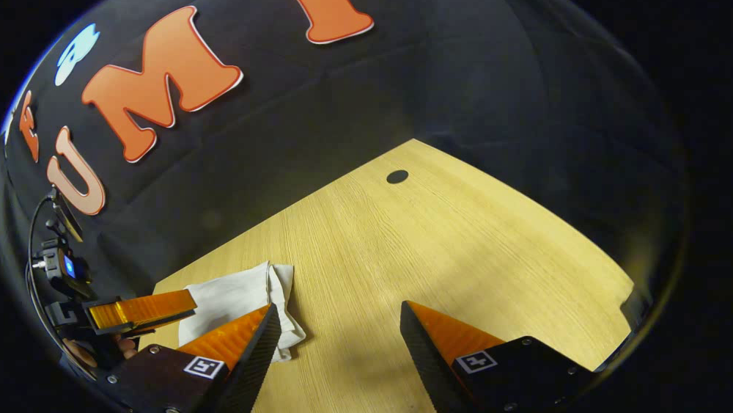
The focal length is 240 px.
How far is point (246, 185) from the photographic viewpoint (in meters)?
0.51

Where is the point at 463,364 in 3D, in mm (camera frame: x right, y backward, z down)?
(43, -69, 72)

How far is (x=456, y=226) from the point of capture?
361 mm

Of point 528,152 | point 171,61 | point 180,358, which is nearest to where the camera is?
point 180,358

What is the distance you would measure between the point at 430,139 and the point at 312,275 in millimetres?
511

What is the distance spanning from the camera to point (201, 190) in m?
0.46

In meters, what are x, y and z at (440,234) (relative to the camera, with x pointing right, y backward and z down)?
(0.120, -0.363, 0.050)

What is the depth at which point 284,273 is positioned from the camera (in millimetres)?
395

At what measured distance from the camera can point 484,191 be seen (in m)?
0.39

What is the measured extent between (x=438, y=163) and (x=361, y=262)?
30.0cm

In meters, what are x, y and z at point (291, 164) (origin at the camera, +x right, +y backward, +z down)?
(-0.175, -0.524, -0.113)

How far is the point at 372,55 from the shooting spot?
407 millimetres

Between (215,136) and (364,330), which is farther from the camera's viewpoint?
(215,136)

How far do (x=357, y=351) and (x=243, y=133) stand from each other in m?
0.50

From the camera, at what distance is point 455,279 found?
0.29m

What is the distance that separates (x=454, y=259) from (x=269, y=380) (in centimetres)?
35.1

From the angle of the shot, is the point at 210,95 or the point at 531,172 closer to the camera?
the point at 210,95

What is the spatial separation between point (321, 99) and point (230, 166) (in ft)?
0.87

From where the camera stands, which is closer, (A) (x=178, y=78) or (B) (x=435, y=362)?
(B) (x=435, y=362)

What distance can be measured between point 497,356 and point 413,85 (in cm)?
58.8

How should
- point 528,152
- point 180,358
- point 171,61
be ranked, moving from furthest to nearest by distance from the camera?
point 528,152
point 171,61
point 180,358

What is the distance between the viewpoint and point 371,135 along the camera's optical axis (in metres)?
0.56

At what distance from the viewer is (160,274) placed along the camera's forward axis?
569 millimetres
